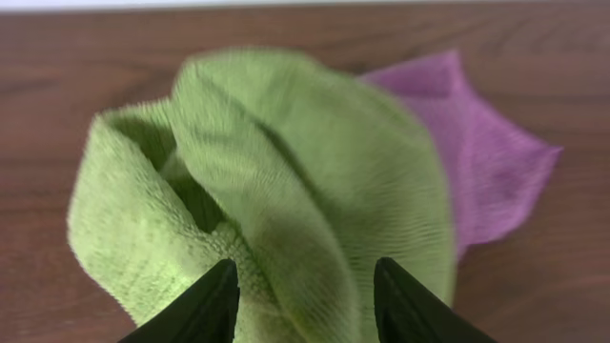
Operator: From where this photo was taken, how far away is the spot at pixel (100, 67)? Measure in millimetres.
Robot: 212 mm.
Operator: What is the direct line distance between the spot at pixel (100, 67) and the purple cloth at pixel (486, 163)? Measure in millimetres.
Robot: 265 mm.
Operator: Give me the range from the camera to the purple cloth at pixel (486, 163). Measure in millimetres.
Robot: 195 mm.
Operator: From where this photo was taken, how far away is the spot at pixel (526, 219)? Measure in millimetres.
Robot: 186 mm.
Operator: Tell me how far into the scene the spot at pixel (472, 184) sits, measured from the camera. Measure in millimetres.
Robot: 188 mm.
Operator: Does the spot at pixel (584, 292) or the spot at pixel (544, 107) sit farther from the camera?
Robot: The spot at pixel (544, 107).
Operator: i need the depth for the spot at pixel (591, 211)
Measure in millimetres.
Robot: 191 mm.
Operator: How far apart are the spot at pixel (472, 184) and the spot at pixel (544, 107) in real space, point to point? Measure in millimetres.
Robot: 96 mm.
